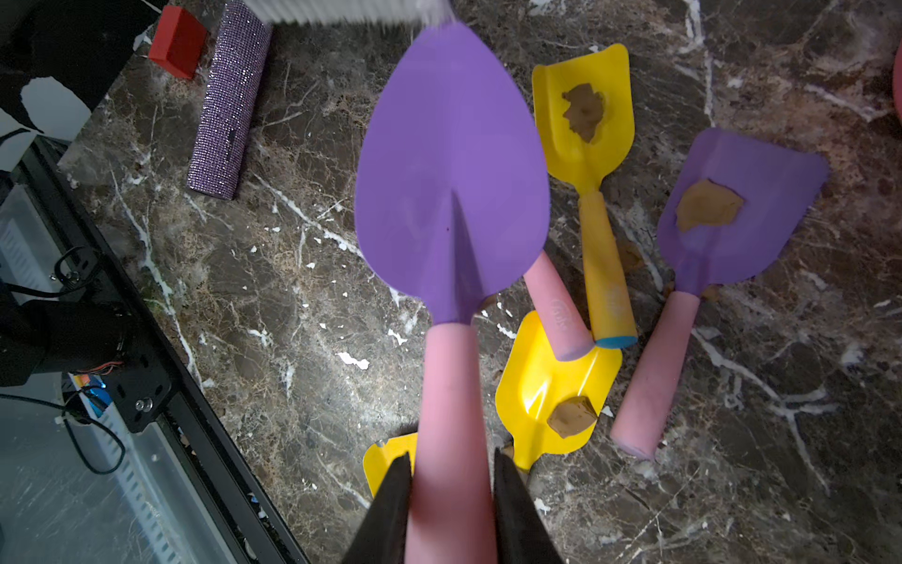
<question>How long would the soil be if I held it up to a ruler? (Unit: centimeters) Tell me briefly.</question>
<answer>Physically, the soil is about 4.2 cm in length.</answer>
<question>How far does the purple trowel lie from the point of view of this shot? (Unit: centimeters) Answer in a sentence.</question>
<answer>The purple trowel lies at roughly 10.5 cm from the camera.</answer>
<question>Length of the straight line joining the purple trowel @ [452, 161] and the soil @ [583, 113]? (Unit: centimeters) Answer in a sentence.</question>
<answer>Between the purple trowel and the soil, the distance is 18.4 cm.</answer>
